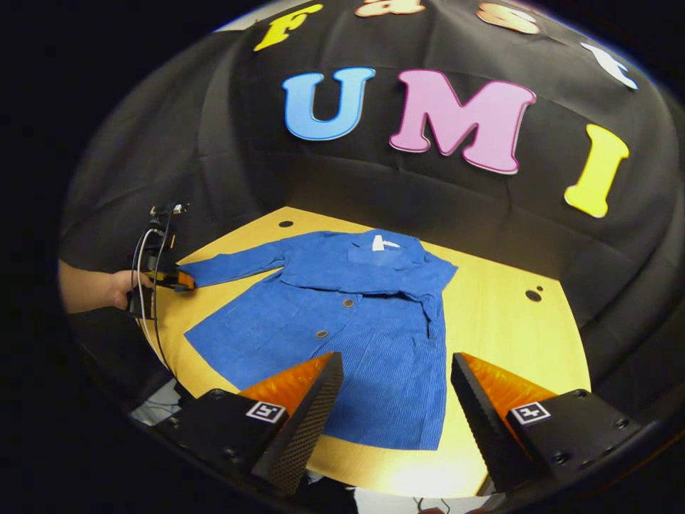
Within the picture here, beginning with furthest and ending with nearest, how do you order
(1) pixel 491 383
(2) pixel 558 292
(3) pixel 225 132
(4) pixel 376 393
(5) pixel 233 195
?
1. (5) pixel 233 195
2. (3) pixel 225 132
3. (2) pixel 558 292
4. (4) pixel 376 393
5. (1) pixel 491 383

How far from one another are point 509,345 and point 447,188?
49.4 centimetres

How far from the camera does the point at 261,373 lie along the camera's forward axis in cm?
30.4

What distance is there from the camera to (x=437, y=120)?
458 millimetres

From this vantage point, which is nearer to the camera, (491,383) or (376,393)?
(491,383)

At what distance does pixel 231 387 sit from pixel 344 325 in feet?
0.807

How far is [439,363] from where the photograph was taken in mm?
323

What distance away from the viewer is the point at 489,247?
613mm

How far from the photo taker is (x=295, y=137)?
70.3 centimetres

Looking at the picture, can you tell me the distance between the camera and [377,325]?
0.405 meters

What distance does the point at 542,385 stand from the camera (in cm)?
23.4

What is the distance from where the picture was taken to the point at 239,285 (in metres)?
0.508

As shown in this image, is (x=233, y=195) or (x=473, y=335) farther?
(x=233, y=195)

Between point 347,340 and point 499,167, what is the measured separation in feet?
1.924

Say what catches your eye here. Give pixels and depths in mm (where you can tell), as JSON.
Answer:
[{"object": "cable", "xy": [140, 288]}, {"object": "blue corduroy jacket", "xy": [352, 321], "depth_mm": 416}, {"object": "white tag", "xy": [379, 244], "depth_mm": 696}]

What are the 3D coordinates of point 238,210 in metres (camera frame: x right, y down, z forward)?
(-0.504, -0.248, 0.995)

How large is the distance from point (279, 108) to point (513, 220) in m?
0.894

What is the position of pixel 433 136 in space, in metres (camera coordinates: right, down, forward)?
(0.222, -0.368, 0.495)
